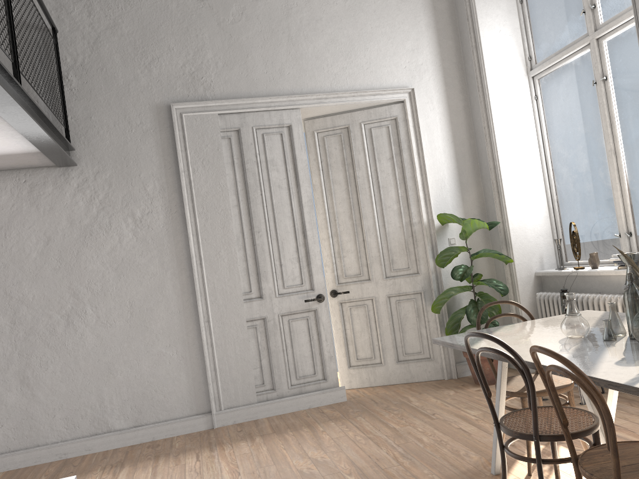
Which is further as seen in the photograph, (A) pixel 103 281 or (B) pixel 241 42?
(B) pixel 241 42

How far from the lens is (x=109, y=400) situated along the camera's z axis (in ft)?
15.6

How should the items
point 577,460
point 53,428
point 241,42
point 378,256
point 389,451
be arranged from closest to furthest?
point 577,460, point 389,451, point 53,428, point 241,42, point 378,256

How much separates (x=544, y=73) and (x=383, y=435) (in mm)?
3677

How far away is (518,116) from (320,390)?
3280mm

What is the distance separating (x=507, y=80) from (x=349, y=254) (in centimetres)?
232

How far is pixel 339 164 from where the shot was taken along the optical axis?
569 cm

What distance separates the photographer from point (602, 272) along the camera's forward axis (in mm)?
4493

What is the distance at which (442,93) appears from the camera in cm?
566

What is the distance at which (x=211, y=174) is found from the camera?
5.06 m

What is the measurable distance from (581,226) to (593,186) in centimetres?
40

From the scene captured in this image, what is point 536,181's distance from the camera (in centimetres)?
544

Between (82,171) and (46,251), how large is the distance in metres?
0.75

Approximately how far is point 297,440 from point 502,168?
3156 millimetres

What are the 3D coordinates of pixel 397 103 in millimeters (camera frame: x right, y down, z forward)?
(786, -1428, 5600)

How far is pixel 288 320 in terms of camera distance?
5.19m

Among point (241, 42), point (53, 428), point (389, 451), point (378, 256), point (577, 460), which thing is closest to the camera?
point (577, 460)

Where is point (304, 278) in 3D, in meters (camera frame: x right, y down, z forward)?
(-0.14, 0.32, 5.25)

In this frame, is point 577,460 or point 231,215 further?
point 231,215

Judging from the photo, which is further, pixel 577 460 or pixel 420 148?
pixel 420 148

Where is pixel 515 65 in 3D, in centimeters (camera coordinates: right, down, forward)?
(194, -177, 546)

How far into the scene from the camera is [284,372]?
16.8 ft

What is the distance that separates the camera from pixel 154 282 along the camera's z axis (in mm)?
4889
